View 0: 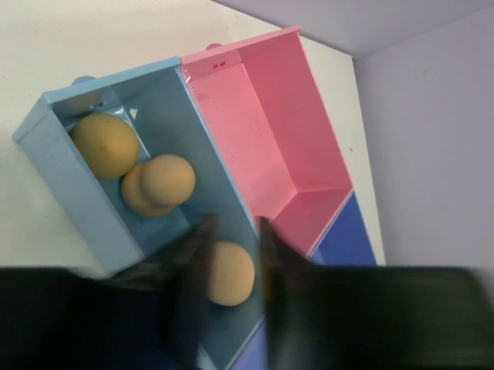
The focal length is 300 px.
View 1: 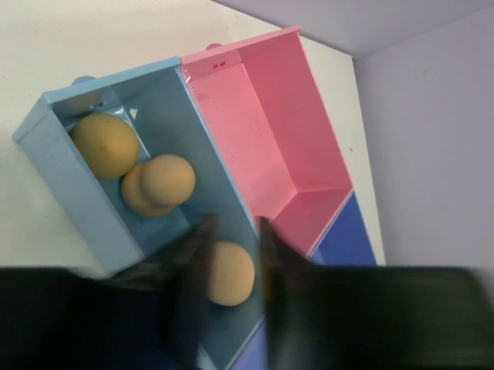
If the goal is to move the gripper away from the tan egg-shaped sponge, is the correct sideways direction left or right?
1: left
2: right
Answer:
2
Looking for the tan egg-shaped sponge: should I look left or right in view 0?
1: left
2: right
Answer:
1
